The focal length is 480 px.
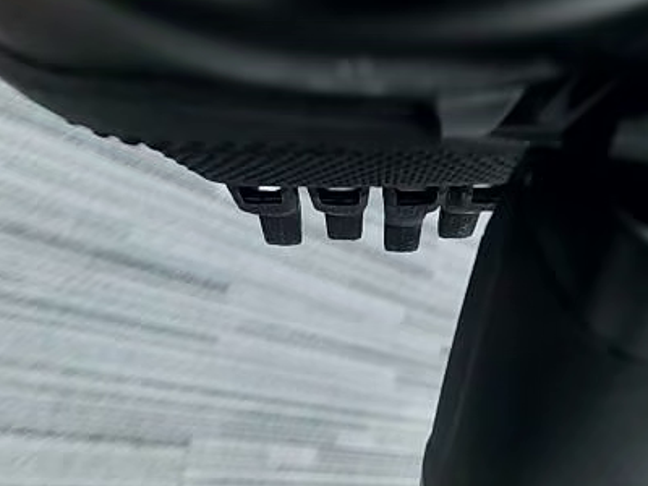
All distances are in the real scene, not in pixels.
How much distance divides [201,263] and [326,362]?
23.9 cm

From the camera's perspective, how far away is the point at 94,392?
0.558 meters

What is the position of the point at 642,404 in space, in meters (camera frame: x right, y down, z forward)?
(0.029, 0.014, 0.040)

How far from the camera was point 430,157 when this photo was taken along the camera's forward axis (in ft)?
0.209

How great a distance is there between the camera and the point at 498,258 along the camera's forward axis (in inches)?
2.01

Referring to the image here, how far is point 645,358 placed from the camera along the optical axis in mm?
39

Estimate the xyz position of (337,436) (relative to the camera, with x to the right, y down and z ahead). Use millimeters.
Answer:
(20, 302, 722)

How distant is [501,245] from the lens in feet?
0.166

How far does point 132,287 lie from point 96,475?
220 millimetres

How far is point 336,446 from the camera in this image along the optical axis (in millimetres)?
717

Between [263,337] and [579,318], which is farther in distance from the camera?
[263,337]

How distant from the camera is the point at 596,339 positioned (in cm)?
4.0

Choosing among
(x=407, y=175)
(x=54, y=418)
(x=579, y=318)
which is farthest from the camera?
(x=54, y=418)

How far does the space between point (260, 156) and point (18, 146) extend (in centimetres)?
59.1

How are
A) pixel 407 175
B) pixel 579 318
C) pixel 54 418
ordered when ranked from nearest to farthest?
pixel 579 318 < pixel 407 175 < pixel 54 418

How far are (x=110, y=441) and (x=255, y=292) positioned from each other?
0.255 metres

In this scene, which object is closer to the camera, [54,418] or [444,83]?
[444,83]

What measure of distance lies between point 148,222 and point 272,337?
220 mm

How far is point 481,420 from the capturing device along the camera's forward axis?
1.95 inches

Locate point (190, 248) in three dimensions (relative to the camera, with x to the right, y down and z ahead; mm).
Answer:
(-170, 9, 645)

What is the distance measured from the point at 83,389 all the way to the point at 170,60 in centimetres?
59.2

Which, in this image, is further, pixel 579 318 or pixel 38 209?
pixel 38 209

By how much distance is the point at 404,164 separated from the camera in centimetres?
6.8
